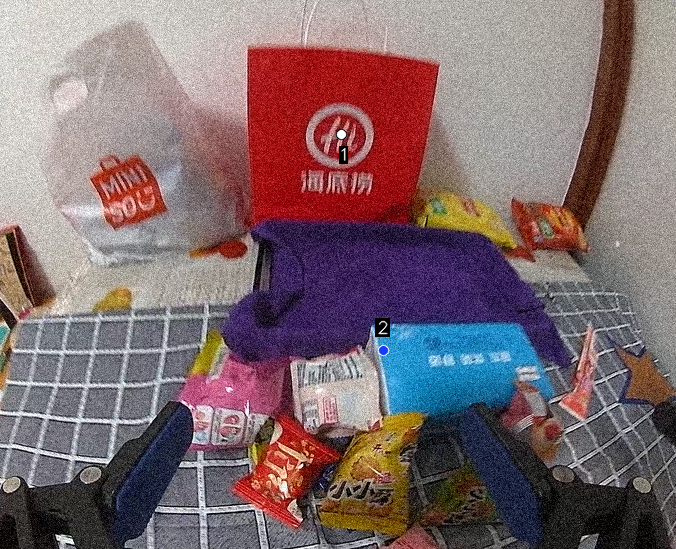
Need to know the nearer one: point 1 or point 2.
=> Point 2 is closer to the camera.
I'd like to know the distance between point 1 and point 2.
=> Roughly 274 millimetres.
